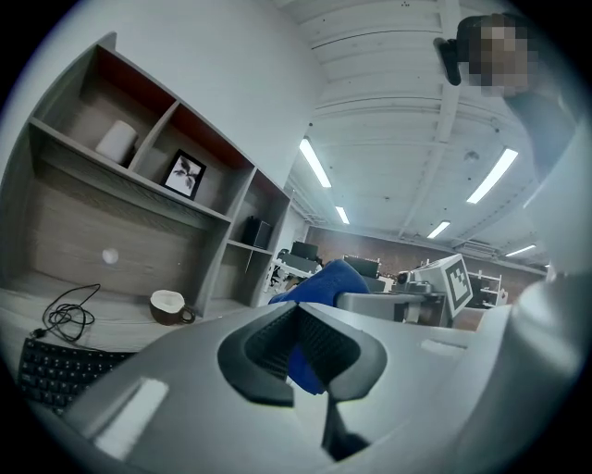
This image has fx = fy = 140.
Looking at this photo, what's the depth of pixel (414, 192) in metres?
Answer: 2.38
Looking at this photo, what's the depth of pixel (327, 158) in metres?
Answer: 2.51
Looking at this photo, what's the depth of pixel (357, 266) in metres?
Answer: 2.33
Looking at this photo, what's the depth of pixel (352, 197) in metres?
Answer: 3.49
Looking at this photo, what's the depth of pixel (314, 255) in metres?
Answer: 2.91
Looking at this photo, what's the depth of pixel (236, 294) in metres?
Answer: 0.64
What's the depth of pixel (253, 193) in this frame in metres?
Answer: 0.64
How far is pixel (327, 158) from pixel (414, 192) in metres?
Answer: 2.01
